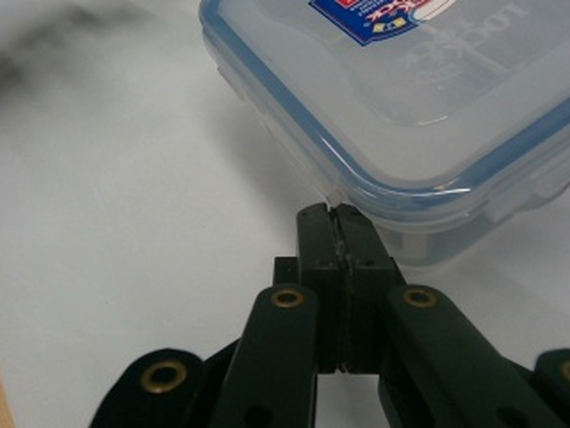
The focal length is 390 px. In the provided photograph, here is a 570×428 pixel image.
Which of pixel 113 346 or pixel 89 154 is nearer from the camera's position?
pixel 113 346

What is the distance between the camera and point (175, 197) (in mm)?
167

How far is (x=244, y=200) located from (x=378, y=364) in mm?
94

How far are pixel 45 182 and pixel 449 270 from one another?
0.628 feet

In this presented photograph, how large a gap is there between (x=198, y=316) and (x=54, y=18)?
27.1cm

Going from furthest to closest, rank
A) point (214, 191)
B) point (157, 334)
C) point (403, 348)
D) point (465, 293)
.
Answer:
point (214, 191) → point (157, 334) → point (465, 293) → point (403, 348)

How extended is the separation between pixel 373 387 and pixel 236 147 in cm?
10.9

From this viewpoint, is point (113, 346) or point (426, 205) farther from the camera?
point (113, 346)

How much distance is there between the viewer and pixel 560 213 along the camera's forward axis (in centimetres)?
11.6

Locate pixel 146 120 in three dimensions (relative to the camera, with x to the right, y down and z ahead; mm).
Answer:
(-69, -47, 197)

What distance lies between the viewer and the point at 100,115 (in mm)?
211

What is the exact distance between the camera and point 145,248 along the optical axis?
15.8cm

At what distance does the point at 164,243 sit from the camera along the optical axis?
0.156 m

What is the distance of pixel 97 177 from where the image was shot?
0.187m

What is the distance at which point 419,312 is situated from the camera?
64 millimetres

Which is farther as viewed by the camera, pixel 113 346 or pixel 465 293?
pixel 113 346

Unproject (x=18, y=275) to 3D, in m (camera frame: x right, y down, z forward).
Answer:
(-0.117, 0.027, 0.173)

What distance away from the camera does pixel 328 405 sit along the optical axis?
0.113 meters

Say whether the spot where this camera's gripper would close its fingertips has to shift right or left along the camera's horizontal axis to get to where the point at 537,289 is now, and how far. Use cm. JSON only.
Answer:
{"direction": "right", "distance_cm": 6.0}

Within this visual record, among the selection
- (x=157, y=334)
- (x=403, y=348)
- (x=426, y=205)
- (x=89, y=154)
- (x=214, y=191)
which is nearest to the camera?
(x=403, y=348)

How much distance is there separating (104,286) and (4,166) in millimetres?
114

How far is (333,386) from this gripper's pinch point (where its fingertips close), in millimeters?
44

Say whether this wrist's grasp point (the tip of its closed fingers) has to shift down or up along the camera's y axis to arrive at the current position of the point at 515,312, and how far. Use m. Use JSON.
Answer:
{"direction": "down", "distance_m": 0.022}

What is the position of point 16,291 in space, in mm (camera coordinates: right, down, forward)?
(-115, 33, 169)

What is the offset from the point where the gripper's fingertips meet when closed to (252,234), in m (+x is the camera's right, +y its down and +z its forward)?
(-0.025, 0.001, 0.034)

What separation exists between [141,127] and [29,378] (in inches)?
4.65

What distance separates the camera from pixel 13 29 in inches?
11.67
